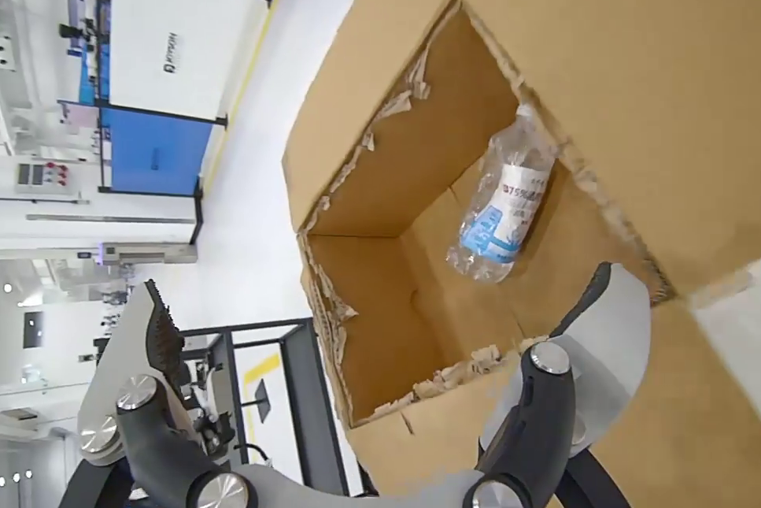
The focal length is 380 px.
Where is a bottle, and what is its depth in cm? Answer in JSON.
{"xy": [519, 159], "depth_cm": 31.9}
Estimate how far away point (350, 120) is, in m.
0.351
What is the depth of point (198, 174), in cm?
462.3
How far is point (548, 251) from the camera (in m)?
0.350
